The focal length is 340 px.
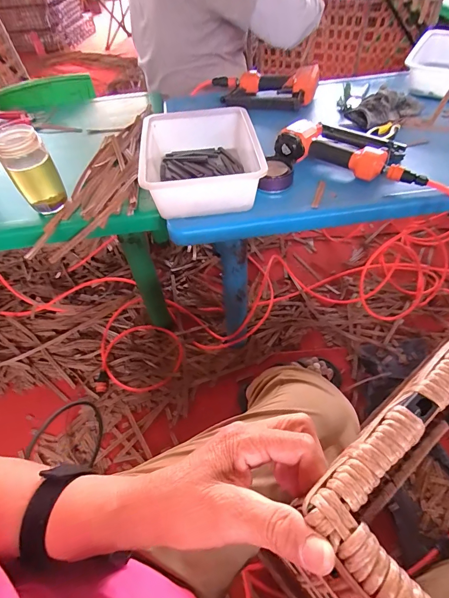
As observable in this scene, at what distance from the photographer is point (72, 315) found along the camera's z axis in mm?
1073

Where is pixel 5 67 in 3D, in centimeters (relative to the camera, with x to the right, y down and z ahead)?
(-72.7, -76.9, 115.0)

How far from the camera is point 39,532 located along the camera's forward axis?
0.229 m

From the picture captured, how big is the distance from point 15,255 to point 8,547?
3.836 feet

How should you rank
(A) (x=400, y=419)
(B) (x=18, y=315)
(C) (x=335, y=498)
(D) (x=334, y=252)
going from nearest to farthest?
(C) (x=335, y=498) → (A) (x=400, y=419) → (B) (x=18, y=315) → (D) (x=334, y=252)

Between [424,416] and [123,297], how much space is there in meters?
1.035

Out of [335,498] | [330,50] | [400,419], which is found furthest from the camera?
[330,50]

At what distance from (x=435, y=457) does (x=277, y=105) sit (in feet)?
3.117

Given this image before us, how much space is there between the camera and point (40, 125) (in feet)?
2.833

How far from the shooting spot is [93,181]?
72.3cm

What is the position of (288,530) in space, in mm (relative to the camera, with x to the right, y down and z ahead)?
(34, 124, 177)

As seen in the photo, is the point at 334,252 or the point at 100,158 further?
the point at 334,252

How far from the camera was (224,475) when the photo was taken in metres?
0.207

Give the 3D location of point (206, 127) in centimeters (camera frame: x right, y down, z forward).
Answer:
(-3.7, -36.0, 72.2)

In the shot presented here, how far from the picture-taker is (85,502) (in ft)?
0.751

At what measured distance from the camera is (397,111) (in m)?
0.794

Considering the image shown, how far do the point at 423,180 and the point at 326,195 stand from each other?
0.165 m

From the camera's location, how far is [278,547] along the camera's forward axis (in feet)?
0.575

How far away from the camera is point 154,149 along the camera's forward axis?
71.5cm

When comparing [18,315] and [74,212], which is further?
[18,315]

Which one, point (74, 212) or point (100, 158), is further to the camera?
point (100, 158)

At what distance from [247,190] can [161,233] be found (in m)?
0.872

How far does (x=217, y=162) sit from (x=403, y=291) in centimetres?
75.8
